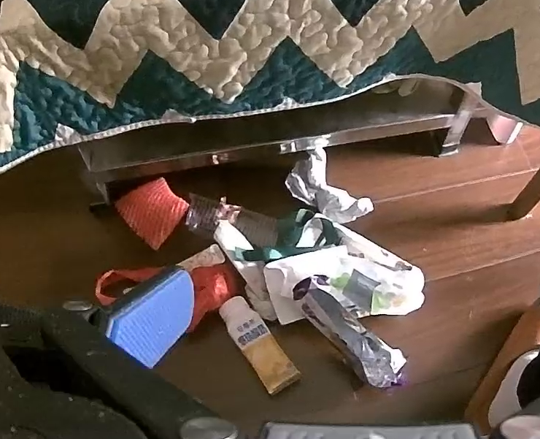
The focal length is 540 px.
pixel of the small tube: (x=263, y=345)
the surface at (x=87, y=161) range from camera: 69.5cm.
pixel of the silvery wrapper: (x=358, y=341)
straight-line distance the crumpled white wrapper located at (x=351, y=283) to the surface at (x=342, y=218): 12.8cm.
